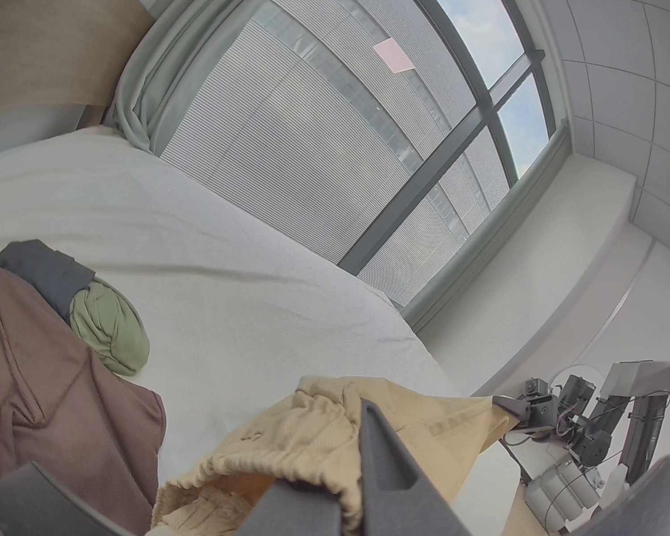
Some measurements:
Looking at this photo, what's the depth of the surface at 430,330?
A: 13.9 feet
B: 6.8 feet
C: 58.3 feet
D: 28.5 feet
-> B
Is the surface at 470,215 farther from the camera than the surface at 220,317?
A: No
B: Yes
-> B
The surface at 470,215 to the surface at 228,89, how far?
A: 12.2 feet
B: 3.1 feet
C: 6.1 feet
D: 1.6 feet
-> C
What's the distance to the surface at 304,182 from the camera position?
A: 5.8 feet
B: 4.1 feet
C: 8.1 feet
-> B
